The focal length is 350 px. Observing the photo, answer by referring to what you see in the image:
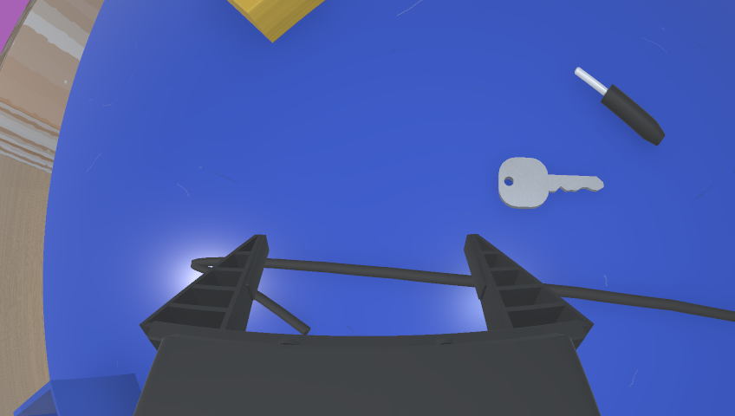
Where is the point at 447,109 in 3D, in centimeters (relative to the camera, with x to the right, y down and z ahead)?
(3.6, -4.5, 15.2)

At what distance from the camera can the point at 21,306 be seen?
1.34m

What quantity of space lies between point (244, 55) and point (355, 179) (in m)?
0.12

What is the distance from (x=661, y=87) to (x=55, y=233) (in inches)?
18.10

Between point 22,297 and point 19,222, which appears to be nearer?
point 22,297

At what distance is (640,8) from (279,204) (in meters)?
0.23

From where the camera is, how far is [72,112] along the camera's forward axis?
0.920ft

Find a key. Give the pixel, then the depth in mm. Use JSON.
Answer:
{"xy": [536, 183], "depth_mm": 130}

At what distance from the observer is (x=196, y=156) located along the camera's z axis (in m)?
0.19

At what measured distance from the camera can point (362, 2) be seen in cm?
18.5

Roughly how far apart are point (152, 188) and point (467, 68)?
20.1 cm

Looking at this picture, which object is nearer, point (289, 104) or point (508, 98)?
point (508, 98)

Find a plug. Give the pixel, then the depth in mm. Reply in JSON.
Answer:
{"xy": [626, 109], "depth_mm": 118}

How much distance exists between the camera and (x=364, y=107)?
16.5cm

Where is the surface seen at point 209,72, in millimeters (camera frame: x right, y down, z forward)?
(-107, -92, 209)

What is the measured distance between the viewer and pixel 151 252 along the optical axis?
18.6cm

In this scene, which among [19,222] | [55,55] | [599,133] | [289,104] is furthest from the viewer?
[19,222]

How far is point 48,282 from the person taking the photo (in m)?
0.23

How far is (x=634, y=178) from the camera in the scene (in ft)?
0.39
